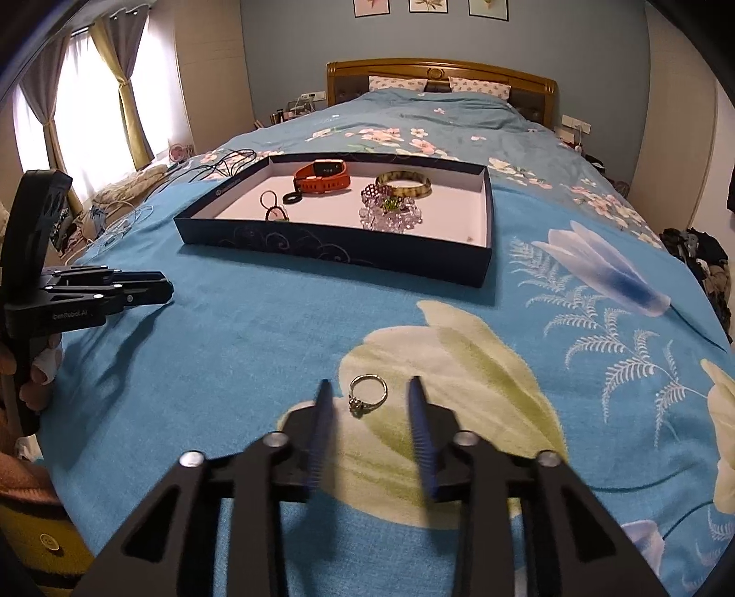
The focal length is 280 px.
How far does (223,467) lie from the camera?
0.066m

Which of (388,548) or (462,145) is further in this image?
(462,145)

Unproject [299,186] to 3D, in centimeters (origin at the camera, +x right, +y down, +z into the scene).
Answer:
(-7.9, -15.0, 29.0)

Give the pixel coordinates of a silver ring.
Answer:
(366, 395)

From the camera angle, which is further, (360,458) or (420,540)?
(360,458)

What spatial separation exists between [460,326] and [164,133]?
3.016 meters

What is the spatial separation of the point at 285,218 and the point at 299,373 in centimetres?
16.8

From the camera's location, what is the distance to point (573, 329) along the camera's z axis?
5.89 inches

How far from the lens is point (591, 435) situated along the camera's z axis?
0.333ft

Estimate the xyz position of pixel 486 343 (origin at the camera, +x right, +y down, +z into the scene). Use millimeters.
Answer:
(66, 14, 148)

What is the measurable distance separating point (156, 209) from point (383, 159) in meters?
0.381

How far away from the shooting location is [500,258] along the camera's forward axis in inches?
7.97

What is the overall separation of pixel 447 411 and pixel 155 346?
0.629ft

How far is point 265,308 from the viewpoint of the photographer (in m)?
0.177

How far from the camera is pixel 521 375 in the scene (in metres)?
0.132

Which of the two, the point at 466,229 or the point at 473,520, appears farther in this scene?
the point at 466,229

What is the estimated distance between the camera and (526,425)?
11.3cm

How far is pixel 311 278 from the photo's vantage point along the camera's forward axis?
19.5cm
